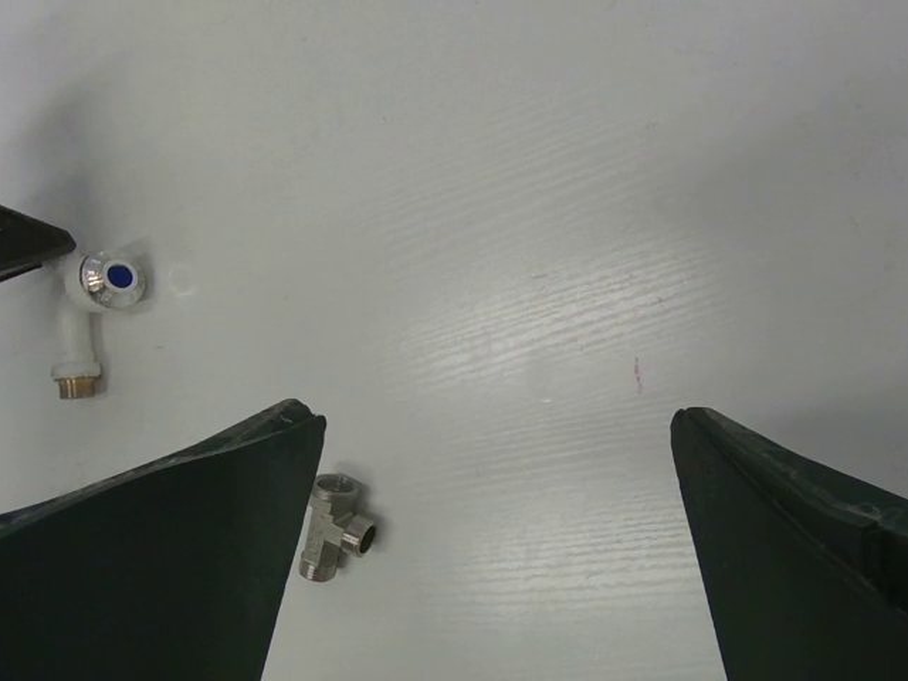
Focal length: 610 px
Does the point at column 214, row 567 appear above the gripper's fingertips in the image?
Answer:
No.
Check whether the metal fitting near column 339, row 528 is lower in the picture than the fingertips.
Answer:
Yes.
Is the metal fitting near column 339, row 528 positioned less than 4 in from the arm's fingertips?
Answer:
No.
